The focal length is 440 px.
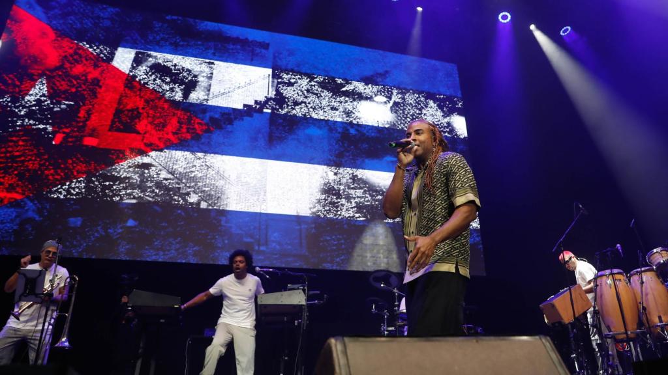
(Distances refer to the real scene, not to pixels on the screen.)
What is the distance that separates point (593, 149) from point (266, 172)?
5.82 m

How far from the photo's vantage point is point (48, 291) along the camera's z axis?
15.6 feet

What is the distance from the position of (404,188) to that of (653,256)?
17.2 feet

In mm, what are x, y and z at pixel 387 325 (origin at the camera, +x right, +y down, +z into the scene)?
(806, 2067, 6520)

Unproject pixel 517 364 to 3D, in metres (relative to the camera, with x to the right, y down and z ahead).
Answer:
(0.55, 0.53, 1.29)

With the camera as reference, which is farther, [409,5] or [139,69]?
[409,5]

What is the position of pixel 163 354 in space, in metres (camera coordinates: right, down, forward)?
(-2.43, 2.38, 6.20)

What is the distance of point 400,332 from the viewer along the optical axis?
5.49 meters

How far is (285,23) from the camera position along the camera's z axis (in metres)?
7.62

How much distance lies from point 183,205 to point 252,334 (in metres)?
1.88

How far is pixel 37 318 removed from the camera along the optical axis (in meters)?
4.99

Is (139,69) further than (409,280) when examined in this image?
Yes

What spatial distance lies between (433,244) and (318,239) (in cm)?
431

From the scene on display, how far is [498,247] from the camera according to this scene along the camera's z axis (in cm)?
757

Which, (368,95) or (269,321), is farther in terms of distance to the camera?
(368,95)

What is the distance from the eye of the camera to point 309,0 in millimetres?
7621

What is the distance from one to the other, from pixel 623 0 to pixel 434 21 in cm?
302

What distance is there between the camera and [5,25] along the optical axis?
612cm

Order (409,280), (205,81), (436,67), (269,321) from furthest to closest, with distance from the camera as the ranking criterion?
(436,67)
(205,81)
(269,321)
(409,280)

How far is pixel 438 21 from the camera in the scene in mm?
8055

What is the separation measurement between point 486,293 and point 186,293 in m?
4.89

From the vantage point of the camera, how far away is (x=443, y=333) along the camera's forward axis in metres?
1.78

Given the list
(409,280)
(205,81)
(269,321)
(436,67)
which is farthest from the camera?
(436,67)
